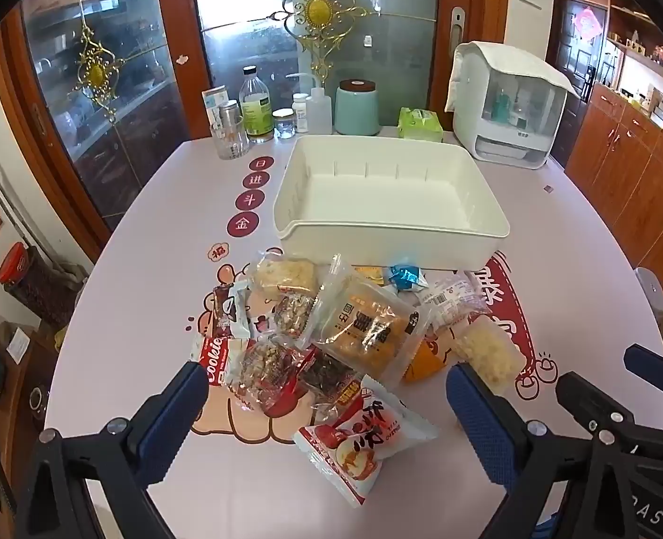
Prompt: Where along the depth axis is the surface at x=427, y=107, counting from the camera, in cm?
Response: 70.2

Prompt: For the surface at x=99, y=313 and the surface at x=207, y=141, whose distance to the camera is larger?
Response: surface at x=207, y=141

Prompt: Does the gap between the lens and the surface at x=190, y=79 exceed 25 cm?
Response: Yes.

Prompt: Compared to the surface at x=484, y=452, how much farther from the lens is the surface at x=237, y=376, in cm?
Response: 22.1

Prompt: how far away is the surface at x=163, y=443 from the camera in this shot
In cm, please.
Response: 6.4

